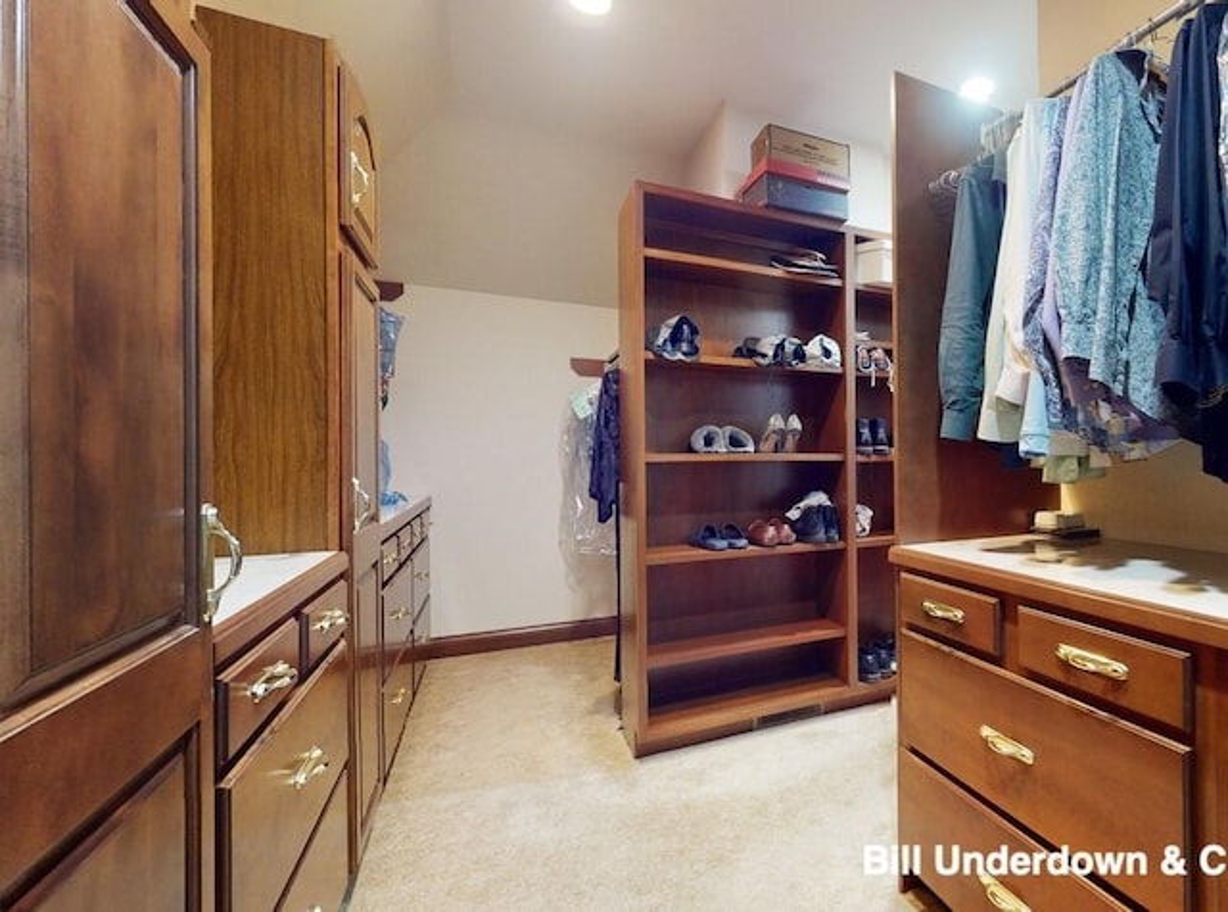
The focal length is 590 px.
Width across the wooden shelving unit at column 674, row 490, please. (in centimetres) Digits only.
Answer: 107.8
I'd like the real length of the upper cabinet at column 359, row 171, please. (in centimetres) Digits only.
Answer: 53.3
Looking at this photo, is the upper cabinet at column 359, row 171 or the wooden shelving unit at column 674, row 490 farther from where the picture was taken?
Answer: wooden shelving unit
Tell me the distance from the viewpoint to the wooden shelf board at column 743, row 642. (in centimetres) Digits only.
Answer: 226.8
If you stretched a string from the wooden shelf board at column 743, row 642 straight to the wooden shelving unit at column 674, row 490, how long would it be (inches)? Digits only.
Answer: 25.0
